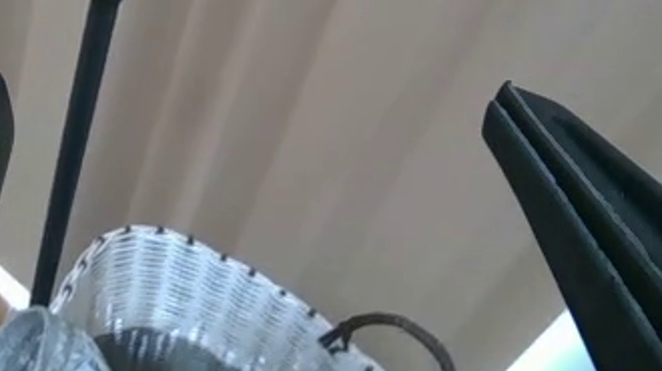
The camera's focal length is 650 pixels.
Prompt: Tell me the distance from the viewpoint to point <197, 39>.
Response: The estimated depth of point <197, 39> from the camera is 78.9 cm.

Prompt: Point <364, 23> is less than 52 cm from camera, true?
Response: no

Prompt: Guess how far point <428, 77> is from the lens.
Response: Looking through the camera, point <428, 77> is about 88.7 cm away.

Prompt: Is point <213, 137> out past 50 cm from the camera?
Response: yes

